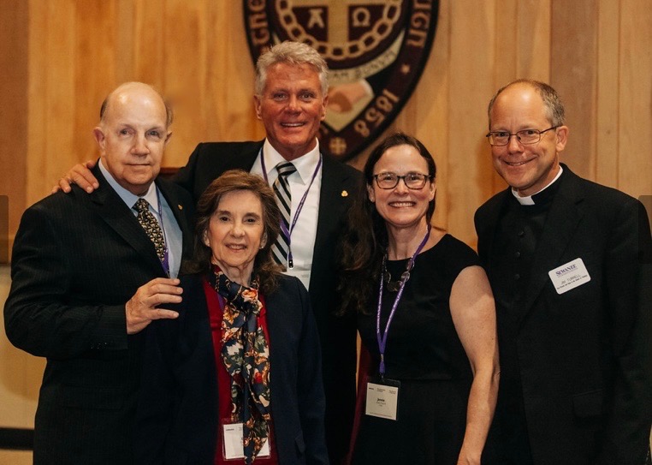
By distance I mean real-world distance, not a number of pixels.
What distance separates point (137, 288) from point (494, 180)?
77.3 inches

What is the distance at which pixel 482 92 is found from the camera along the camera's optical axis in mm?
3807

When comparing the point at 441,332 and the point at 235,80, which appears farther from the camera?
the point at 235,80

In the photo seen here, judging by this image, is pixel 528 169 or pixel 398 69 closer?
pixel 528 169

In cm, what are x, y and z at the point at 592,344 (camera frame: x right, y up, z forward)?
(80, -34, 244)

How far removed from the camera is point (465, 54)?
3.81 meters

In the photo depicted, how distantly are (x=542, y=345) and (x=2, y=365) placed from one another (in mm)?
2975

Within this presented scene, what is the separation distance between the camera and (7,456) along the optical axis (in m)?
4.20

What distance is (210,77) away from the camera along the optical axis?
13.4 ft

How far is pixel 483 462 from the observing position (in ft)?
8.23

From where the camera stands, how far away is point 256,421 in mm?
2279

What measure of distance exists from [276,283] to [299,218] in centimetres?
61

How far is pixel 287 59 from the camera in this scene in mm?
3037

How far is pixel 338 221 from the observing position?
117 inches

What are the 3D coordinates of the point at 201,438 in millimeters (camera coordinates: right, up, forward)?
(-344, -570, 2234)

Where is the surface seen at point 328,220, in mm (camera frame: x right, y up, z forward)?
(8, 44, 2959)

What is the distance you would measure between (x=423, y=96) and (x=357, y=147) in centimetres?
40

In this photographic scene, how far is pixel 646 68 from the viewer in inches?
143

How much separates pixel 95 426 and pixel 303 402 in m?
0.62

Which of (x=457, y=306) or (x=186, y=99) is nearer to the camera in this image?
(x=457, y=306)

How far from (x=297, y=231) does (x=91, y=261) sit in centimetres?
83
